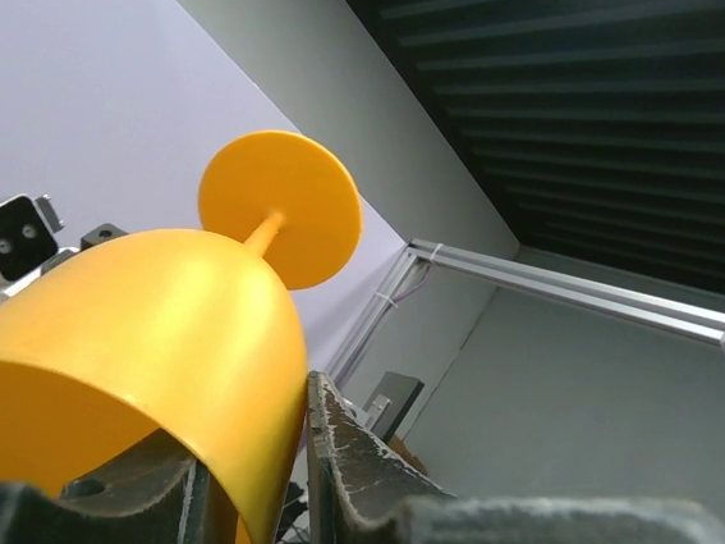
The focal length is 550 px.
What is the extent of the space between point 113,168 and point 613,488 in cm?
253.7

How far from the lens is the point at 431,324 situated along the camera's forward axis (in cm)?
311.6

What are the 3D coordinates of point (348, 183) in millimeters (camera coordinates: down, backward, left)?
(-36, -228, 7)

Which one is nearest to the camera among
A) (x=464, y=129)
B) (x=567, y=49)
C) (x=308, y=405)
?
(x=308, y=405)

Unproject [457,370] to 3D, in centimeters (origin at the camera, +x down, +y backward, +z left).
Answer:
(58.6, -331.1, -54.8)

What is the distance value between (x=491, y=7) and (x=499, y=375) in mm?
1898

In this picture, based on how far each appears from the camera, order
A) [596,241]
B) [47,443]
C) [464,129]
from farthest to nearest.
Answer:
[596,241], [464,129], [47,443]

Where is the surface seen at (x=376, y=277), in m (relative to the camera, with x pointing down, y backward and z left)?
(0.009, -0.926, -0.020)

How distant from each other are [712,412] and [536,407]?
745mm

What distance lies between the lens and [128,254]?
0.120m

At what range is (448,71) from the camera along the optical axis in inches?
97.32

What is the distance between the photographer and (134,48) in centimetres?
63.1

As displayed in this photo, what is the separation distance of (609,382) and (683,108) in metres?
1.342

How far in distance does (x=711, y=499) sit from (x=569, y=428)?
2.013 feet

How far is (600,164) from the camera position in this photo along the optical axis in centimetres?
248.0

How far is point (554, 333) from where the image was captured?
3.098m

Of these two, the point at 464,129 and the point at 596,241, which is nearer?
the point at 464,129

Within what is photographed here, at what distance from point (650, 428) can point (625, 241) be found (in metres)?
0.911

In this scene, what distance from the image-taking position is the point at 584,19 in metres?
1.879

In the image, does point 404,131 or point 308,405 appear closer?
point 308,405

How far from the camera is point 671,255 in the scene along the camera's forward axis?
277.2 centimetres

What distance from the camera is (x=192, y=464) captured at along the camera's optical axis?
0.080 m

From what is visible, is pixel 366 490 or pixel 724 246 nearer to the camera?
pixel 366 490
